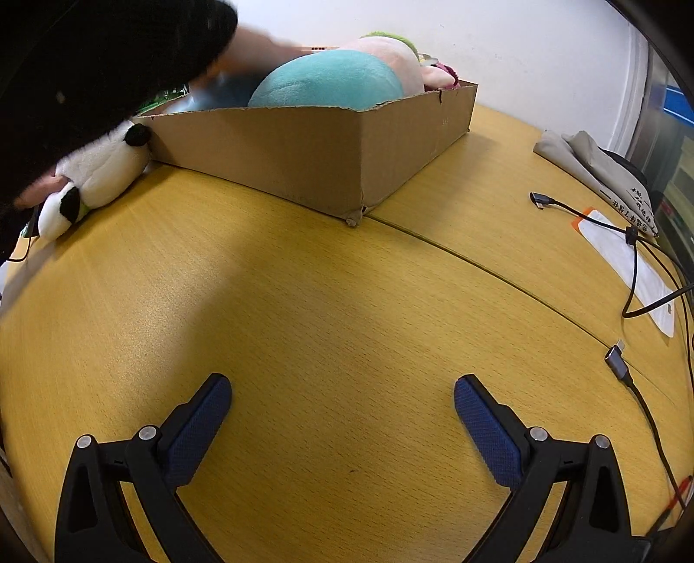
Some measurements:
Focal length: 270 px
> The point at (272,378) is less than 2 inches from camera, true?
No.
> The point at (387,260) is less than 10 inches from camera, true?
Yes.
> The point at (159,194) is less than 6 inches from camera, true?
No.
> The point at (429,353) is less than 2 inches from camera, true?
No.
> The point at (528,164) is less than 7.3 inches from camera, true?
No.
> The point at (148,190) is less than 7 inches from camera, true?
No.
